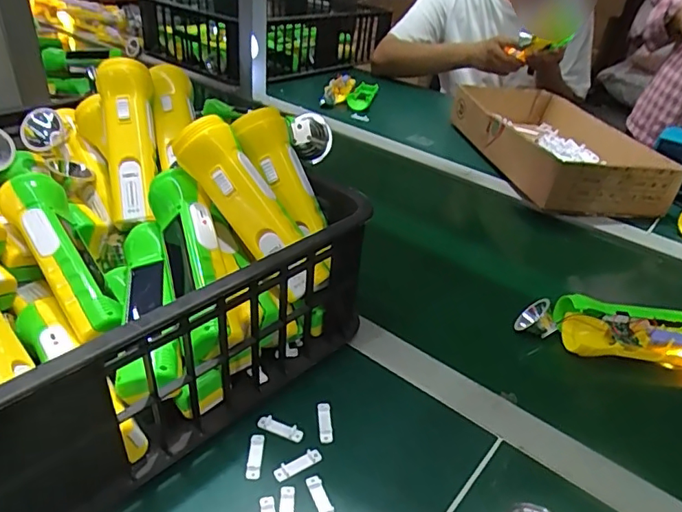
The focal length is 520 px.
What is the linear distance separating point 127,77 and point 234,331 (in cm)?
27.3

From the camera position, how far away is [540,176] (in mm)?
765

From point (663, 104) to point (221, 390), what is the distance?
3.823 ft

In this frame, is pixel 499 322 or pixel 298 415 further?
pixel 499 322

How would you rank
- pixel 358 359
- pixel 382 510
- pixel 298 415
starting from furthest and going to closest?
pixel 358 359 → pixel 298 415 → pixel 382 510

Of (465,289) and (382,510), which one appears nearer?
(382,510)

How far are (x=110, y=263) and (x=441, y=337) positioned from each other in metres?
0.335

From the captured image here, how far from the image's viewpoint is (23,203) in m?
0.429

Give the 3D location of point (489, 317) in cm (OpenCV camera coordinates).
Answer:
(15.6, 6.5, 54.6)

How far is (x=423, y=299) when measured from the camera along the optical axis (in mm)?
534

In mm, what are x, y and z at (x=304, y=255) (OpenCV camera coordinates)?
(-27, 0, 391)

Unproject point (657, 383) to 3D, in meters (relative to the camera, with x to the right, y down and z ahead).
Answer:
(0.321, 0.130, 0.523)

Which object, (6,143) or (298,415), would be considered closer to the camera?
(298,415)

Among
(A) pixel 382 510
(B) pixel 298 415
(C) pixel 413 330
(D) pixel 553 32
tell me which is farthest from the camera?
(D) pixel 553 32

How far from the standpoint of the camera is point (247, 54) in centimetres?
108.7

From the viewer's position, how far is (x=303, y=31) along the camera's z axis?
4.286ft

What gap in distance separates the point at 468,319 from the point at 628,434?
0.189m

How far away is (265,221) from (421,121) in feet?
2.443

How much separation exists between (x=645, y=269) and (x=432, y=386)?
0.818m

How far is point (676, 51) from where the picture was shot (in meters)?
1.140

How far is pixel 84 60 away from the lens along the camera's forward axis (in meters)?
1.013

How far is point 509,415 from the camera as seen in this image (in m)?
0.436

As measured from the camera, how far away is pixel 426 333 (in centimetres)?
53.8
